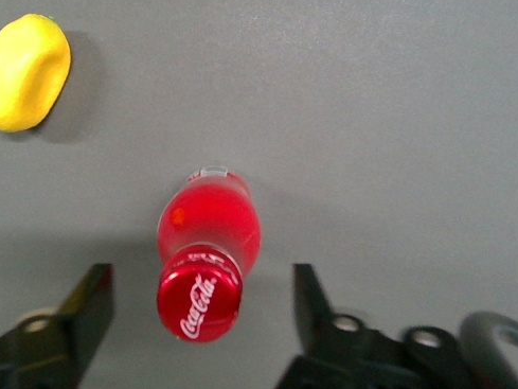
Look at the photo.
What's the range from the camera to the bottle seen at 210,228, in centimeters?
14.6 centimeters
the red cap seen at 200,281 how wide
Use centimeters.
2.3 centimeters
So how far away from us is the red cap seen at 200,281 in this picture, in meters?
0.112 meters
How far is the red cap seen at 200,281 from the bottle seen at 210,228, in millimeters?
35 millimeters
